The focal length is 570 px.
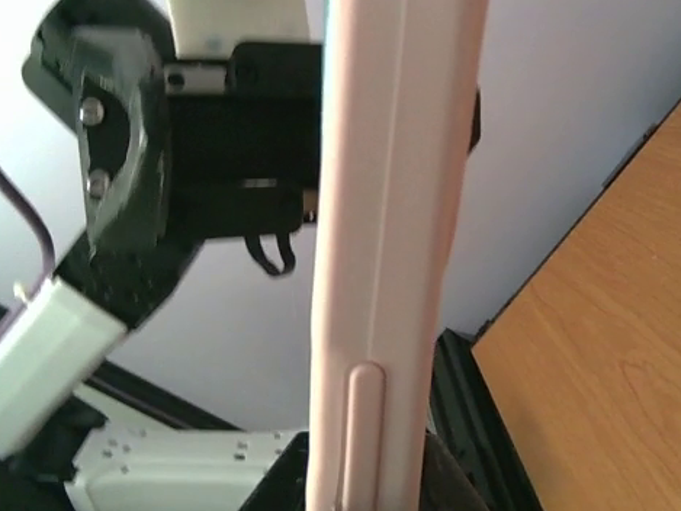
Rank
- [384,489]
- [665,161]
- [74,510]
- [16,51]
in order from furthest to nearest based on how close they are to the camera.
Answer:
[16,51]
[665,161]
[74,510]
[384,489]

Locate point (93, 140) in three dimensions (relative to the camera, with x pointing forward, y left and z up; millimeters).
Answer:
(178, 76, 36)

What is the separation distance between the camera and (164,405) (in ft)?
2.506

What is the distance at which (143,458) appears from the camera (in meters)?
0.418

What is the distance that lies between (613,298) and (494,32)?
30.6 cm

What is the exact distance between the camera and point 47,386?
14.39 inches

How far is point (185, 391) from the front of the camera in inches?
30.38

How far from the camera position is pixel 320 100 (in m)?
0.203

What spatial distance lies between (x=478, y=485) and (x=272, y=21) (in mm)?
419

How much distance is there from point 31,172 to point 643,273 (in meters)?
0.633

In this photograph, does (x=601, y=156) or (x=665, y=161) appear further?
(x=601, y=156)

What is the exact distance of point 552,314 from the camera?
21.47 inches

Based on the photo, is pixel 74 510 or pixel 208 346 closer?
pixel 74 510

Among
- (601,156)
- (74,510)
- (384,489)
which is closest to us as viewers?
(384,489)

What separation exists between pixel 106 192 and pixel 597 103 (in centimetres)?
59.0

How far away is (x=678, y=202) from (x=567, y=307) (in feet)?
0.439

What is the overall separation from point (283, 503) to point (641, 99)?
67.6 cm

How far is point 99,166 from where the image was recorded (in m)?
0.178

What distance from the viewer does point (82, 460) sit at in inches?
16.55

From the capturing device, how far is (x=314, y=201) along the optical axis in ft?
0.694

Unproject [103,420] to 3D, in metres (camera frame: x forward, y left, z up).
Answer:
(0.450, 0.186, -0.130)

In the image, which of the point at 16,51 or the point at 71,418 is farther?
the point at 16,51

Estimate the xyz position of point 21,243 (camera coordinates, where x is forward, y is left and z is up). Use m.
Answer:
(0.673, 0.373, 0.014)
